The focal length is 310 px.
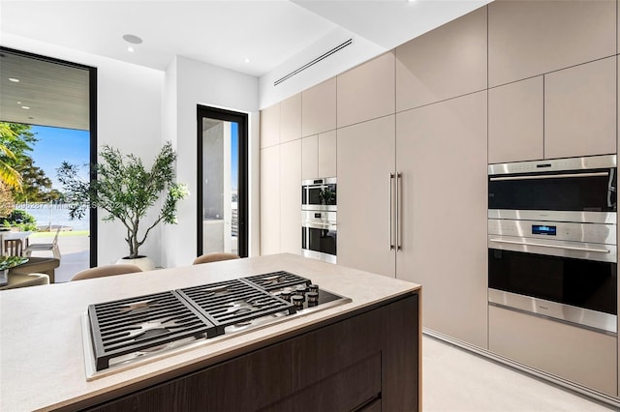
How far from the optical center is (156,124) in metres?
4.96

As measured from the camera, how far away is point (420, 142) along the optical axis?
110 inches

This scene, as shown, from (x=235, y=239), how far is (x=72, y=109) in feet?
9.63

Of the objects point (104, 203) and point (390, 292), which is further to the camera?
point (104, 203)

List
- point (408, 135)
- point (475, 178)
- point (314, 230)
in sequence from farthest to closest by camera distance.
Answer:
1. point (314, 230)
2. point (408, 135)
3. point (475, 178)

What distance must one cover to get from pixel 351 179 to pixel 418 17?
1.61m

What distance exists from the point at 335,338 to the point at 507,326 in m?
1.86

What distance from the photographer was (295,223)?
425cm

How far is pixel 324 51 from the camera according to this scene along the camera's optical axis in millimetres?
3770

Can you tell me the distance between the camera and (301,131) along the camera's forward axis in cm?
413

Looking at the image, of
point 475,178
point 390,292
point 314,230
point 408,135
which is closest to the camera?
point 390,292

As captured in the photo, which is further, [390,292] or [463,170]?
[463,170]

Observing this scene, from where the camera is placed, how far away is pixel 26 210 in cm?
396

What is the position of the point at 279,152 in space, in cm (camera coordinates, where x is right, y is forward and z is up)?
(-45, 455, 79)

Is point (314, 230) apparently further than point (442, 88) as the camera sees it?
Yes

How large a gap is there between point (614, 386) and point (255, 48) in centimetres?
462

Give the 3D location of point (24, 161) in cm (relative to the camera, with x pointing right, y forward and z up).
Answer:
(-365, 396, 58)

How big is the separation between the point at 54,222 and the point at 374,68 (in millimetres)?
4527

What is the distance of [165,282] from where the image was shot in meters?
1.49

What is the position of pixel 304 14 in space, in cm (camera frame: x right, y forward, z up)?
(-6, 334, 207)

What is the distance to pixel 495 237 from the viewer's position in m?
2.32

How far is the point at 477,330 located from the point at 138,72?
5.54 m

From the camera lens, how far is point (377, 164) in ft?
10.4
